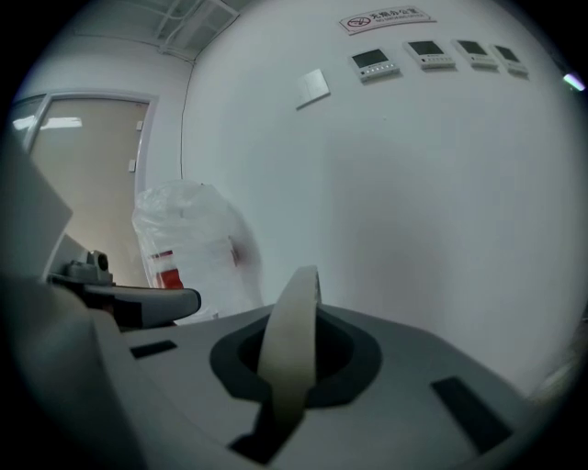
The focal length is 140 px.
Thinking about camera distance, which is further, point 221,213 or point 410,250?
point 221,213

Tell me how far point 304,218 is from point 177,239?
0.281m

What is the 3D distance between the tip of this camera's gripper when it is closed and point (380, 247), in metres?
0.194

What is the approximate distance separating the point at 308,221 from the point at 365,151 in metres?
0.173

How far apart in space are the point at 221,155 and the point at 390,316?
0.666 m

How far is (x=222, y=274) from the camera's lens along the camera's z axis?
0.321 m

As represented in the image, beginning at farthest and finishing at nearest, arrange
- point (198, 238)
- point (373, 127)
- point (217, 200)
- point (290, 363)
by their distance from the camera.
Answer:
point (217, 200)
point (198, 238)
point (373, 127)
point (290, 363)

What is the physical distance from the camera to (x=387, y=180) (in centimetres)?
19.8

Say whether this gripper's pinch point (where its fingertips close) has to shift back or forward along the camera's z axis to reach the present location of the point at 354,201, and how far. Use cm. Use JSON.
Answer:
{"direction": "forward", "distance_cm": 12.7}

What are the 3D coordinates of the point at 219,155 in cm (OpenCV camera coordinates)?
(-28.5, -29.0, 42.7)

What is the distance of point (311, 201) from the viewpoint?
0.905 feet

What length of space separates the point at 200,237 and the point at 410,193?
16.58 inches

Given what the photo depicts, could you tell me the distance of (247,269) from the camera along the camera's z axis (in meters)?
0.422

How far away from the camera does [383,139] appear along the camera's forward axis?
18.7 centimetres

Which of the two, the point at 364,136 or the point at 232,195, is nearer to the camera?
the point at 364,136

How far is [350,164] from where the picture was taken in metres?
0.225

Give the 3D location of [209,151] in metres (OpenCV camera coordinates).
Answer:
(-0.363, -0.342, 0.464)

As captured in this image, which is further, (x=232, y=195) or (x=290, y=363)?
(x=232, y=195)

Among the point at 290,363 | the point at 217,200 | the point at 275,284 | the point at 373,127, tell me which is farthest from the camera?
the point at 275,284

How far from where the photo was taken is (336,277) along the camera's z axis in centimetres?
27.2

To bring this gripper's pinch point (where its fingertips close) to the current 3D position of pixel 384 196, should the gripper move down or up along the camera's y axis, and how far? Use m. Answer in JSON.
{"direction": "up", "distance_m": 0.116}

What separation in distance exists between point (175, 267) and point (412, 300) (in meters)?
0.488

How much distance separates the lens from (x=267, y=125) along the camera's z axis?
0.990 ft

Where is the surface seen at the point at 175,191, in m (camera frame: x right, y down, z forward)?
(-0.259, -0.092, 0.230)

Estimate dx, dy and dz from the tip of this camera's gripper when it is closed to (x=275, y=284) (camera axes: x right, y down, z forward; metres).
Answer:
(-0.053, 0.085, 0.261)

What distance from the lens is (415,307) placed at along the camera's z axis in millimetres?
193

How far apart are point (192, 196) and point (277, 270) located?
0.879 feet
